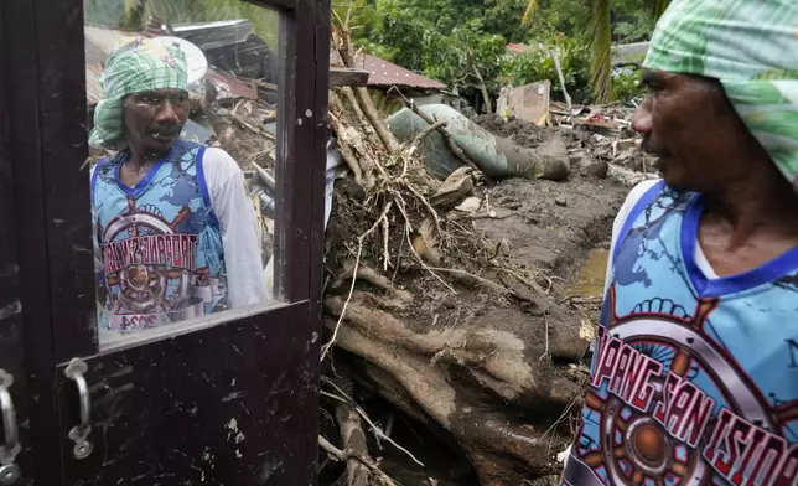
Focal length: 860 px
What's nearer the camera in this picture, the point at <232, 384> or the metal door latch at <86, 409>? Format: JSON
Answer: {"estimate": "metal door latch at <86, 409>"}
closer one? the point at <762, 102> / the point at <131, 79>
Format: JSON
Answer: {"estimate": "point at <762, 102>"}
How far does the point at <9, 189> lie from the point of view of this shot (meters)? Format: JSON
Answer: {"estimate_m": 1.20}
